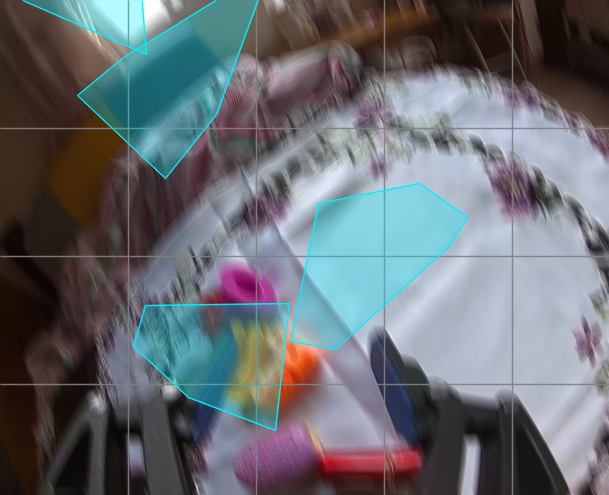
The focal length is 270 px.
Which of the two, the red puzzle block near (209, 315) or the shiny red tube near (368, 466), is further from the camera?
The red puzzle block
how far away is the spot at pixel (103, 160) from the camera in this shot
0.675m
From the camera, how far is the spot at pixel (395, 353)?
0.092m
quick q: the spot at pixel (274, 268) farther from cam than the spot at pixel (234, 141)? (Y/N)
N
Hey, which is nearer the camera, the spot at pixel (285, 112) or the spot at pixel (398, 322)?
The spot at pixel (398, 322)
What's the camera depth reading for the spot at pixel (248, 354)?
0.202m
